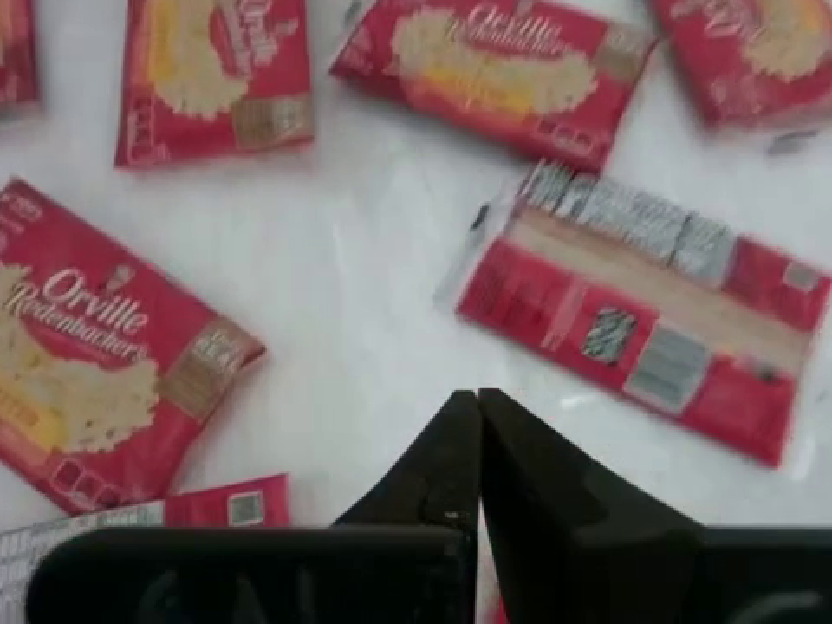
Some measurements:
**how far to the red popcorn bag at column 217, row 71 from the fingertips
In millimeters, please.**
About 270 mm.

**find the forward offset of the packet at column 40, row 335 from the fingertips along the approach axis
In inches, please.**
About 5.3 in.

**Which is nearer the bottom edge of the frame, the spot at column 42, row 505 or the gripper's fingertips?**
The spot at column 42, row 505.

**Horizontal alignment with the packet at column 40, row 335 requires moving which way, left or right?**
Left.

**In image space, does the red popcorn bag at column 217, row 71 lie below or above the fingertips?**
Above.

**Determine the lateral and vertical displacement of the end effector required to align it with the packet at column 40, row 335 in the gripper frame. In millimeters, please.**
182 mm to the left, 40 mm down.

